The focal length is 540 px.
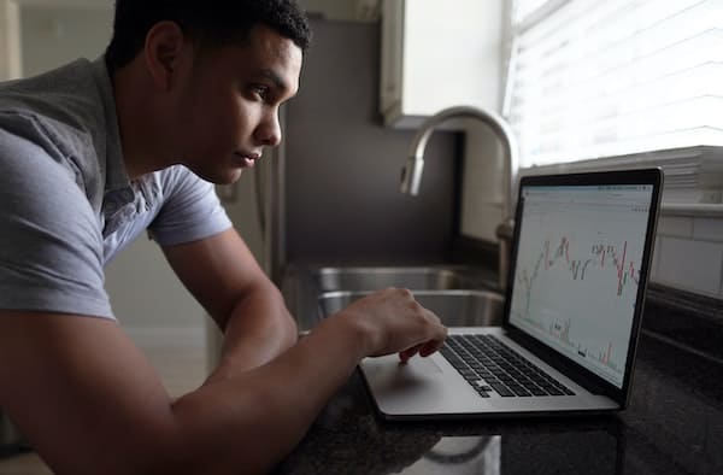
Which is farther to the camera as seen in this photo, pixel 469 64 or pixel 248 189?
pixel 248 189

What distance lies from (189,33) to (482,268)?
1.31m

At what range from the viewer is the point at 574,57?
136 centimetres

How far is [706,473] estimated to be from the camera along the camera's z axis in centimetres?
45

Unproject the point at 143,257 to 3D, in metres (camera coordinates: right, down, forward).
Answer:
(-1.60, 0.15, 3.98)

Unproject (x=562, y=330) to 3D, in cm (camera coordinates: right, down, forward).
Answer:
(26, 12, 70)

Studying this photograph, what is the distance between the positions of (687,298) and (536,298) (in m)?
0.25

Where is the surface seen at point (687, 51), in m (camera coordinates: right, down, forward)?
(0.56, -0.32, 0.93)

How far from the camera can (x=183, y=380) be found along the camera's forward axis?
3.39 metres

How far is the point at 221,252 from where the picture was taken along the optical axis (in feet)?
3.43

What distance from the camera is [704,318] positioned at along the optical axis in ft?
2.56

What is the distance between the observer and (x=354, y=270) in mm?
1685

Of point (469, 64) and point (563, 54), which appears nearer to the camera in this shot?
point (563, 54)

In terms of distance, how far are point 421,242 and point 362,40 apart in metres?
0.82

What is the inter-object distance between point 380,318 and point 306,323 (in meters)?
0.36

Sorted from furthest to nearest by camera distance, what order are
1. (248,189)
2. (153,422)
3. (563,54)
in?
(248,189), (563,54), (153,422)

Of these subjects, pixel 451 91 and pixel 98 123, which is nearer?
pixel 98 123

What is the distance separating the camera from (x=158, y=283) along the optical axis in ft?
13.3

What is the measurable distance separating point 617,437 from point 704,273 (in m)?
0.43

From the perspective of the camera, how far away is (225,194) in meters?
3.07

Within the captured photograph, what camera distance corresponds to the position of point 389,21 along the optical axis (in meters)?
1.91

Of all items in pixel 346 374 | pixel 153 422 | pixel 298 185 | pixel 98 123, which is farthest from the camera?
pixel 298 185

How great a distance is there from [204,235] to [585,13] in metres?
1.03
